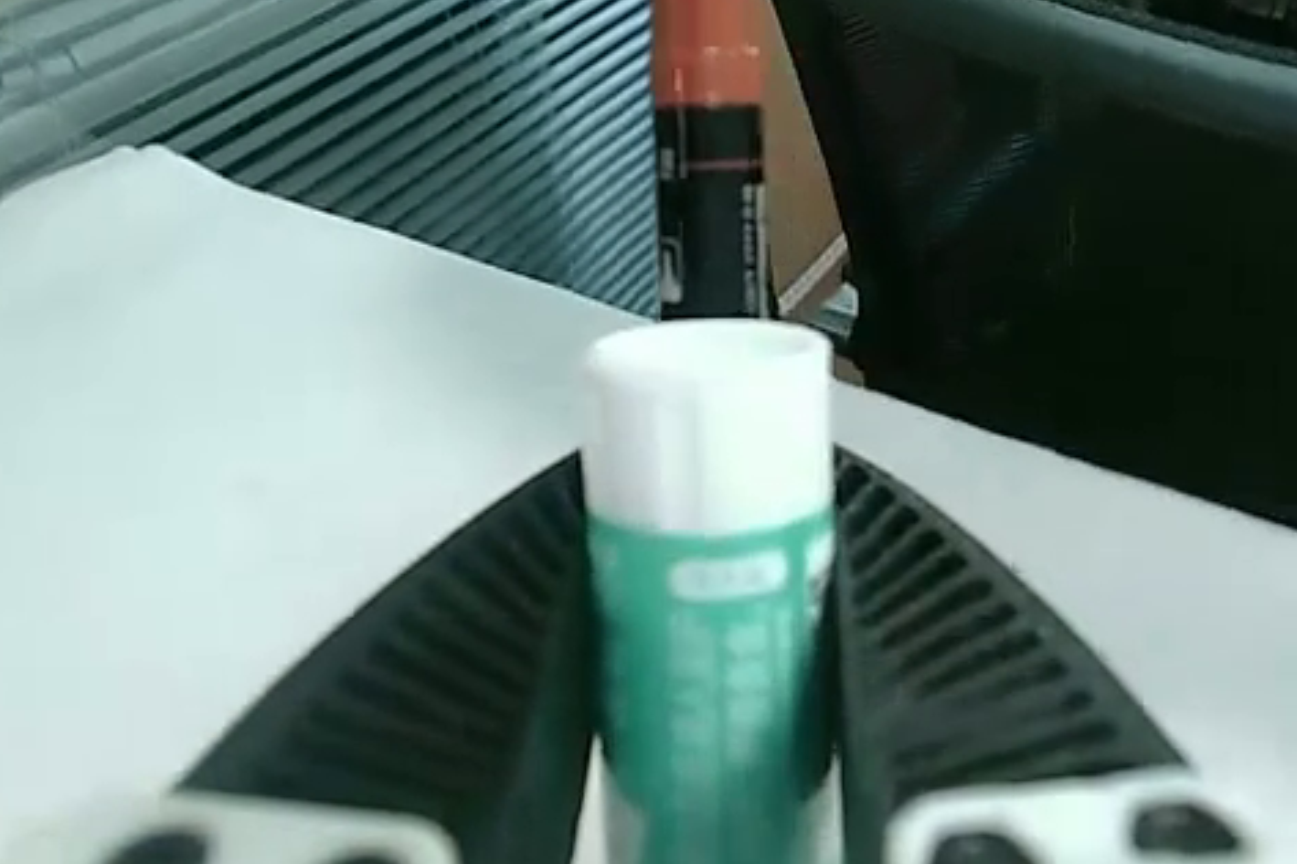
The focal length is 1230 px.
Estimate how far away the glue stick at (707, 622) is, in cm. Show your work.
Actual size ≈ 1.9 cm
Opposite edges: (601, 622), (815, 622)
Apparent size = 815 - 601 = 214 px
Distance = focal length · actual size / apparent size = 1230 · 1.9 / 214 = 10.9 cm
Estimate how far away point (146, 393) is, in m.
0.532
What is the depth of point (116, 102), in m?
0.746
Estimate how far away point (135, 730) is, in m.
0.400
